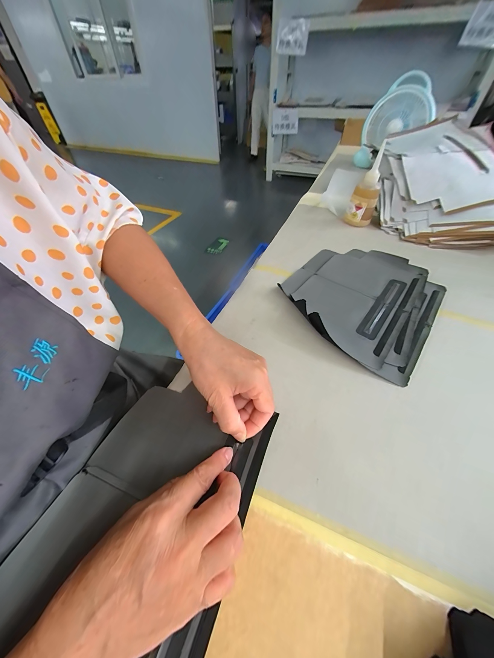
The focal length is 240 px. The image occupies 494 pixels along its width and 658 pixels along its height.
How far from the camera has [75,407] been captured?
0.19 meters

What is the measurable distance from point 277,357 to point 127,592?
25.2 centimetres

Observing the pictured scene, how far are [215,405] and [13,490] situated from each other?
0.15 metres

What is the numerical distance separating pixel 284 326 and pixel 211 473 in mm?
225

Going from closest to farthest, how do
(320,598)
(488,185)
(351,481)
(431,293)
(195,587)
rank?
(195,587) < (320,598) < (351,481) < (431,293) < (488,185)

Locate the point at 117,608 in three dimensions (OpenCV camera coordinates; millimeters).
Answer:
(-79, 171, 144)

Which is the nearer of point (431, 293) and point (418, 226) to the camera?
point (431, 293)

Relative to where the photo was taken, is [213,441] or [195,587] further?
[213,441]

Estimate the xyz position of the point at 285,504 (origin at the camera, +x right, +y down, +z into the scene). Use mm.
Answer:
(36, 165, 221)

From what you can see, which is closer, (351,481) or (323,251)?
(351,481)

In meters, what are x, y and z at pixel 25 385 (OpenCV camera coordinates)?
(-0.156, 0.040, 0.167)

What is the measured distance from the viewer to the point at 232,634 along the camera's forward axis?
16.9 cm

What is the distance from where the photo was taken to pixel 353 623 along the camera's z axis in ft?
0.57

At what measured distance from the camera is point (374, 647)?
0.17 metres

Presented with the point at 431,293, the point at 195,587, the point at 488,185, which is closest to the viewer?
the point at 195,587

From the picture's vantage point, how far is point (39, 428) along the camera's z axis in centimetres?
16.7

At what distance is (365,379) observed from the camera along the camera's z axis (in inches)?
12.29

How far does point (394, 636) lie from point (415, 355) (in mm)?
280

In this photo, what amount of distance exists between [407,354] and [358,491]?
0.20m

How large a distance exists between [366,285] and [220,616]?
0.46 m

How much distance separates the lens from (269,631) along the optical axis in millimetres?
170

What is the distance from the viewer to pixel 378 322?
0.37 m

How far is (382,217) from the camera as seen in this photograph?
595mm
